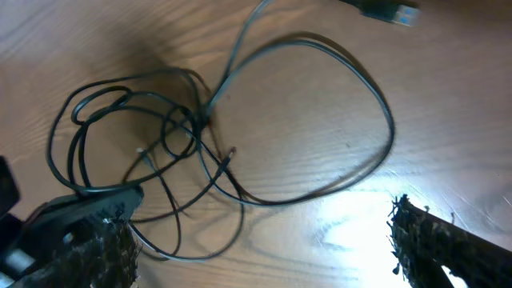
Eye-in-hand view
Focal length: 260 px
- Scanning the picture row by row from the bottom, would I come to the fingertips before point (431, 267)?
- No.
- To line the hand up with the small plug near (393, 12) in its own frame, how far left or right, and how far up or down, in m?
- Right 0.109 metres / up 0.081 metres.
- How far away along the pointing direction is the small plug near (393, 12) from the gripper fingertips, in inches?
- About 6.1 inches.
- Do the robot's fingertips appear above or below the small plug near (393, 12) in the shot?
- Below.
